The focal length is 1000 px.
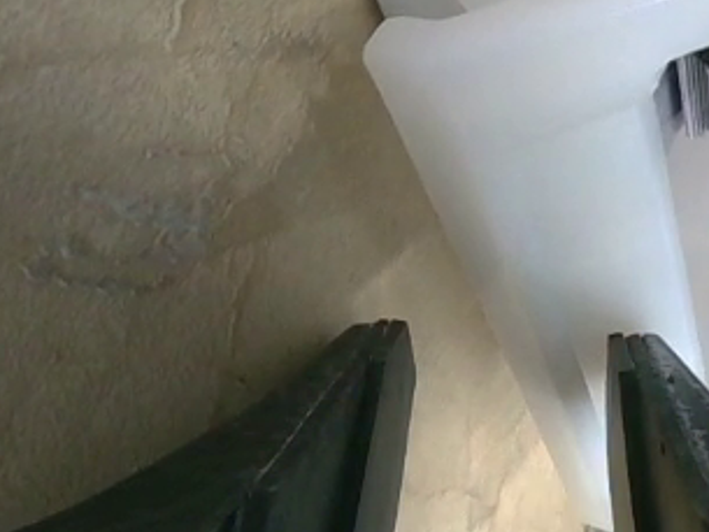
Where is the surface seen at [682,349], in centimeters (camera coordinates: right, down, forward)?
(4.9, 1.3, 14.4)

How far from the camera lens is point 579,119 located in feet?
0.35

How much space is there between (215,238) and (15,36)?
37mm

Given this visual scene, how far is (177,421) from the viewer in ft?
0.43

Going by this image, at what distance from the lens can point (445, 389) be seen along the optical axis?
184mm

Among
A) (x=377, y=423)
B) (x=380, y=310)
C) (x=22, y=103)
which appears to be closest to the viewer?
(x=22, y=103)

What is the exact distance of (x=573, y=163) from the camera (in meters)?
0.11

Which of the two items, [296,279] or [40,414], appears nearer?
[40,414]

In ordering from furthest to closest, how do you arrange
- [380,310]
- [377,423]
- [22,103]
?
[380,310] > [377,423] > [22,103]

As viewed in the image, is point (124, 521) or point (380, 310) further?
point (380, 310)

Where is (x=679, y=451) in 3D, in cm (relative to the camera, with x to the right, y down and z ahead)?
(3.0, 1.8, 9.1)

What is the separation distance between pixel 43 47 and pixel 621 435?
80 mm

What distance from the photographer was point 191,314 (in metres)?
0.13

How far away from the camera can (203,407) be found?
0.14 m

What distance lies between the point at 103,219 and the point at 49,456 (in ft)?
0.09

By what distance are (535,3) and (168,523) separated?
0.06 meters

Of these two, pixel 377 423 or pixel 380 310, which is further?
pixel 380 310

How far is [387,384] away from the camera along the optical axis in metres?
0.13

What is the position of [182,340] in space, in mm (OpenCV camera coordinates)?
(-20, 9, 129)

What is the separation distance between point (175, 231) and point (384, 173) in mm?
40

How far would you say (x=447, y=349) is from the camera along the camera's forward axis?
0.593 feet

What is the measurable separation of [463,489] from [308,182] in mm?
87

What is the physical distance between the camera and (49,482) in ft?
0.39
